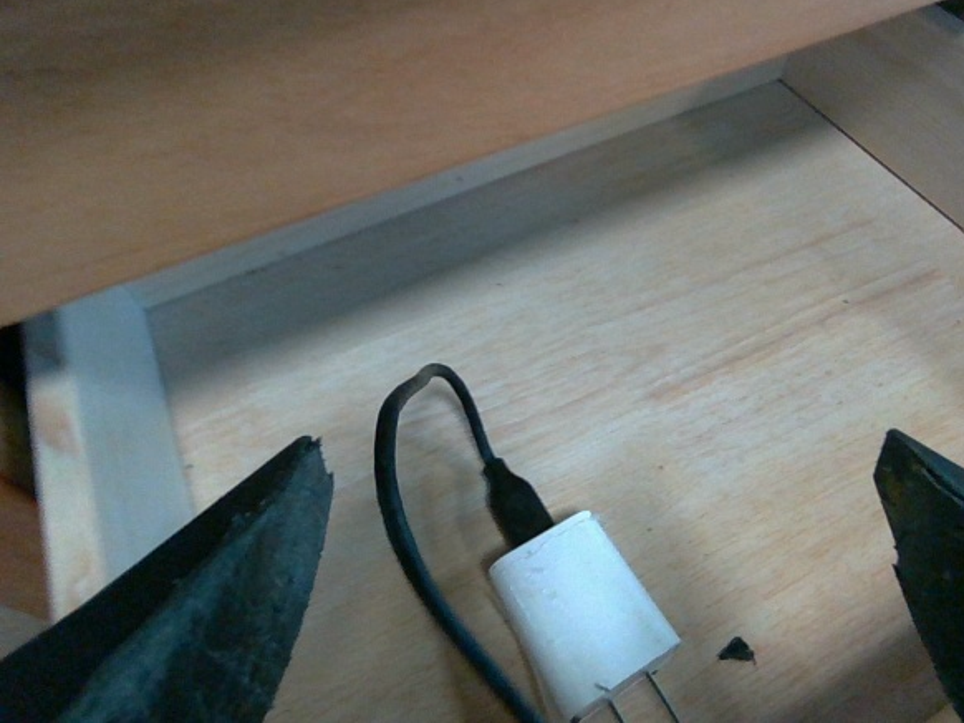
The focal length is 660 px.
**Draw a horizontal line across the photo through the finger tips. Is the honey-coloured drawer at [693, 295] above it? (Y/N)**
Y

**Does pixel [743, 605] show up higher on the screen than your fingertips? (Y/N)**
N

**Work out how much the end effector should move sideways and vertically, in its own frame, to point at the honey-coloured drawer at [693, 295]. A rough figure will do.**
right 6 cm / down 6 cm

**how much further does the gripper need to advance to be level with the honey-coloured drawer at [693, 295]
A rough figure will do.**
18 cm

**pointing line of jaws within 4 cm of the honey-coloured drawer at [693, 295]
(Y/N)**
N

